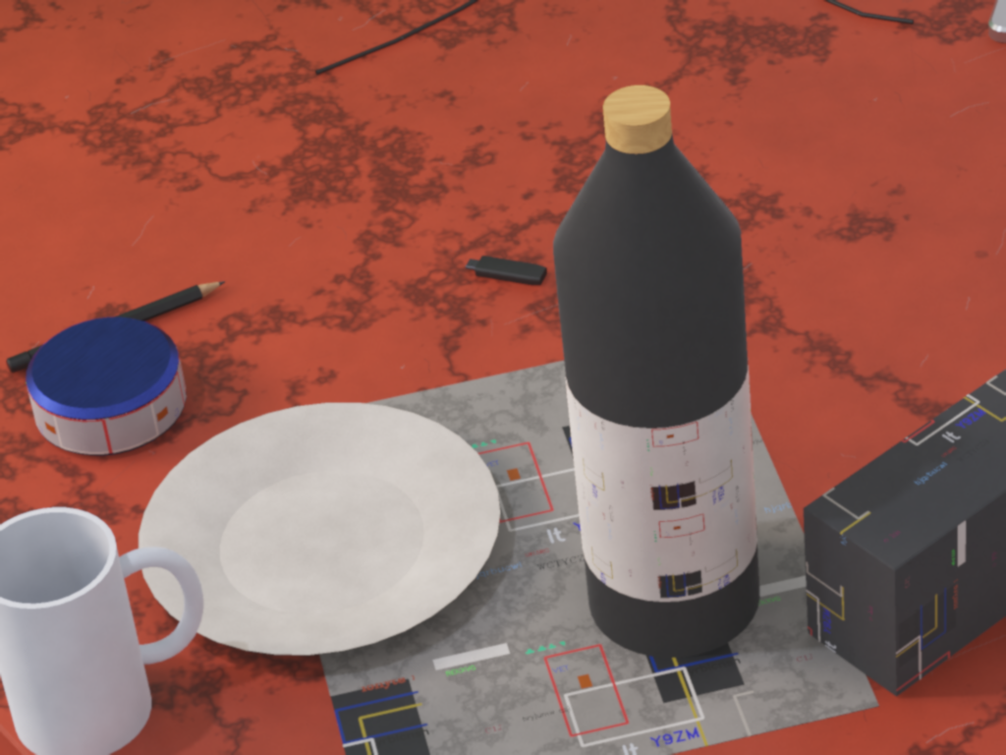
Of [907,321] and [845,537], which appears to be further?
[907,321]

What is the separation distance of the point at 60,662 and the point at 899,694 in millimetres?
410

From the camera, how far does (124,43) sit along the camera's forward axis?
2.08m

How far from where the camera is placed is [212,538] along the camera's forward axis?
1718 mm

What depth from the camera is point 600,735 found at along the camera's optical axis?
5.233 ft

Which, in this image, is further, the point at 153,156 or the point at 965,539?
the point at 153,156

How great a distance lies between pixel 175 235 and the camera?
6.328 ft

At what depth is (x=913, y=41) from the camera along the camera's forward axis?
6.594 ft

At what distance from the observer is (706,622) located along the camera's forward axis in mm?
1618

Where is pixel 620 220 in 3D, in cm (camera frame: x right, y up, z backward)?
(5.3, 7.1, -147.3)

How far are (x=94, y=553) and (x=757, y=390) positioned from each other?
15.39 inches

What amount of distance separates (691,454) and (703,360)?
0.06 m

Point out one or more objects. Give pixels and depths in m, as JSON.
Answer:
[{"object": "plug", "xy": [508, 270], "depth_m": 1.865}, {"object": "plate", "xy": [323, 527], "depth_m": 1.720}]

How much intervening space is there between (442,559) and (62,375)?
25.3 cm

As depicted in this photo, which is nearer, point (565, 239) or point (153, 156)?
point (565, 239)

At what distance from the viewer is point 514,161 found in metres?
1.95

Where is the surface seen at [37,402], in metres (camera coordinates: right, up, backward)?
(-0.254, -0.014, -1.776)

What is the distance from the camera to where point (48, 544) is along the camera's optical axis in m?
1.61
